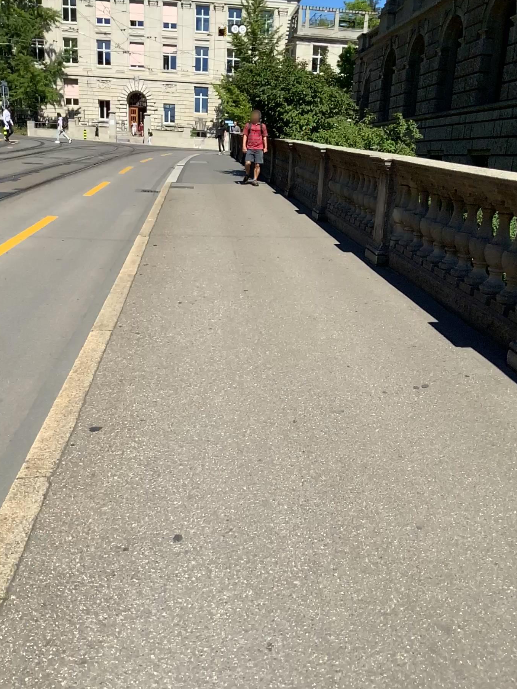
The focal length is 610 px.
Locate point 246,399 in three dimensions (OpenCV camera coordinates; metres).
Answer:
(-0.06, 0.29, 3.20)

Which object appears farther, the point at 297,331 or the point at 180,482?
the point at 297,331

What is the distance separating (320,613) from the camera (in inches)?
71.7

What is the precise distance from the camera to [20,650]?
5.47 ft

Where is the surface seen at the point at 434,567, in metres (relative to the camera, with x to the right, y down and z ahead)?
(0.58, 0.74, 2.00)

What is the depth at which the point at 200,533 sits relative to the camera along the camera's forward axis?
215 centimetres

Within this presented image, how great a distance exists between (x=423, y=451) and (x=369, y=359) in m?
1.13

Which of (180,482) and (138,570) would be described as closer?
(138,570)

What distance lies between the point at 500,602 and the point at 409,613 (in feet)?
0.97

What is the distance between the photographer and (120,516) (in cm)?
222

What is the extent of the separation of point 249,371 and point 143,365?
62 cm

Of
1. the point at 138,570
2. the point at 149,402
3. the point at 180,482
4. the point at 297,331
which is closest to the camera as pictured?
the point at 138,570

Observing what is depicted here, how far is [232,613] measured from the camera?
1.81 m

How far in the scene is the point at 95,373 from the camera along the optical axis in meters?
3.45

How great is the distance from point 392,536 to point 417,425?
0.90 metres

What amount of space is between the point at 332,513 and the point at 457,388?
4.63ft

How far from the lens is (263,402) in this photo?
3.17 m

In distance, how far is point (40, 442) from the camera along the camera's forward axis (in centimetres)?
270

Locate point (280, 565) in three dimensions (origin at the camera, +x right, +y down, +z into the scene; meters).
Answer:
(0.07, 0.73, 2.01)

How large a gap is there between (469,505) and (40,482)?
5.51ft

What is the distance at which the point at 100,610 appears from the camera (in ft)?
5.90

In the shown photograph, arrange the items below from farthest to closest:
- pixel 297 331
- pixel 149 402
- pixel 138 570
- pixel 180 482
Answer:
pixel 297 331, pixel 149 402, pixel 180 482, pixel 138 570
